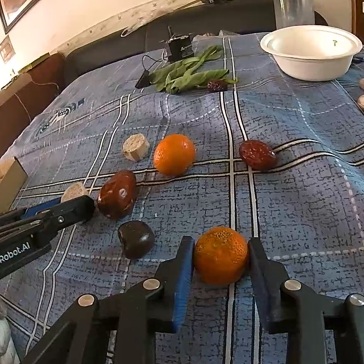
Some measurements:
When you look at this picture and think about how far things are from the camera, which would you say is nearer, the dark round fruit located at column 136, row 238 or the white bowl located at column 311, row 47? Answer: the dark round fruit
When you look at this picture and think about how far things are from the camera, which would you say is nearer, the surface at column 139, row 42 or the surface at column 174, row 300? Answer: the surface at column 174, row 300
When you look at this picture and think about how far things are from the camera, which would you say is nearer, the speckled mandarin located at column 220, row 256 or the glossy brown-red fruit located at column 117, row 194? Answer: the speckled mandarin
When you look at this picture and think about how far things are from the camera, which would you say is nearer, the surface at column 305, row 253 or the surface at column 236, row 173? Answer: the surface at column 305, row 253
